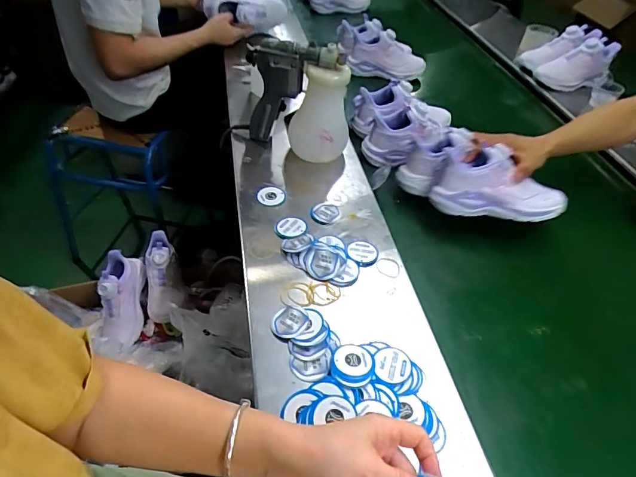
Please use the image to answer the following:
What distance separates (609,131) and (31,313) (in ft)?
2.73

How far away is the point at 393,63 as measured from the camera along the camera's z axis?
3.019 ft

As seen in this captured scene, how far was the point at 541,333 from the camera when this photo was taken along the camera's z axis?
1.873ft

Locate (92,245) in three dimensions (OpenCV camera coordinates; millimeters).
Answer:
(-760, 23, 1383)

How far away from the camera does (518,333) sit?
568mm

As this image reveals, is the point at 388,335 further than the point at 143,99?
No

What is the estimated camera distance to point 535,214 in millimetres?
641

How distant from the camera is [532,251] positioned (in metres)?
0.64

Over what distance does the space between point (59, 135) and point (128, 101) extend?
24.9 cm

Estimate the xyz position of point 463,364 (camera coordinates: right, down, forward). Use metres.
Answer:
(0.193, 0.168, 0.544)

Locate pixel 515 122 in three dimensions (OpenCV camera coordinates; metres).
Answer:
(0.483, -0.283, 0.999)

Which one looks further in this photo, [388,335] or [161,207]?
[161,207]

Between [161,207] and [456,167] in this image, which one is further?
[161,207]

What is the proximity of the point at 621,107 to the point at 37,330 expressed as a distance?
87.9cm

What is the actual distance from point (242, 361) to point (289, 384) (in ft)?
1.19

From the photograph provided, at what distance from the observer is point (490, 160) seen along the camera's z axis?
63.0 centimetres

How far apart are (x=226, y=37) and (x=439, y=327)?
775 millimetres

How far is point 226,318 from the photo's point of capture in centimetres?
84.2

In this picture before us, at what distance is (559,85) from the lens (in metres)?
0.97

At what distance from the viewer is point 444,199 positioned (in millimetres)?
654

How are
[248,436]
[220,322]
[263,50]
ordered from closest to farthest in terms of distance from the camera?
[248,436] → [263,50] → [220,322]

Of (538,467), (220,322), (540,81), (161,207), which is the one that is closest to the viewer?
(538,467)

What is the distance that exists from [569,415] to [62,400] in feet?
1.77
